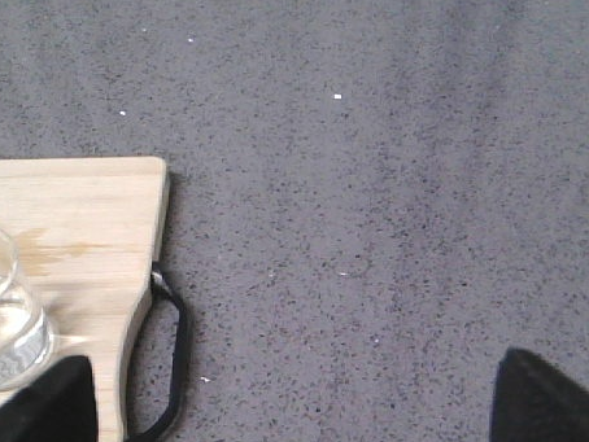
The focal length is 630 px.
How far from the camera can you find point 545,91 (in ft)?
1.527

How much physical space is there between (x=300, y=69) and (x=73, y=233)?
223 mm

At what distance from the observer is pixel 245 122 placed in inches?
17.56

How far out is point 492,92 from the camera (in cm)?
46.5

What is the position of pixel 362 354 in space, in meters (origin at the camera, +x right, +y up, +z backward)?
(0.034, -0.067, -0.318)

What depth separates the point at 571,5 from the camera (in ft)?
1.798

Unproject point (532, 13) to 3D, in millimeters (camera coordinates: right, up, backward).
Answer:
(202, 176, -540)

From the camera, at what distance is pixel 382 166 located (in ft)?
1.355

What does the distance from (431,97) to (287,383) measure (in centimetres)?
25.1

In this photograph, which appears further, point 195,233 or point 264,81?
point 264,81

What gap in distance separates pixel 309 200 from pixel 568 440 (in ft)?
1.007

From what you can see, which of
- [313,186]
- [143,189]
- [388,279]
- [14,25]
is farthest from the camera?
[14,25]

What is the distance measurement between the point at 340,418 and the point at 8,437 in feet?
0.744

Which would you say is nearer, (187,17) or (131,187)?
(131,187)

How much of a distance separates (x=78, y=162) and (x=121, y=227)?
2.53 inches

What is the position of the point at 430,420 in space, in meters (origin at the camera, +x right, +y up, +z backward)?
(0.063, -0.092, -0.294)

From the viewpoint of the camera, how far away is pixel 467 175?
406mm

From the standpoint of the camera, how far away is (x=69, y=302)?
1.048 feet

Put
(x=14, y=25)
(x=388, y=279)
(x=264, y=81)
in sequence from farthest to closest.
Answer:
(x=14, y=25)
(x=264, y=81)
(x=388, y=279)

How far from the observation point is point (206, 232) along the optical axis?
375 millimetres

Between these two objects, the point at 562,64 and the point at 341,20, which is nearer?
the point at 562,64

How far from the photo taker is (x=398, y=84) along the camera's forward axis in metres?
0.474

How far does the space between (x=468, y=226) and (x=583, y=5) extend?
11.51 inches
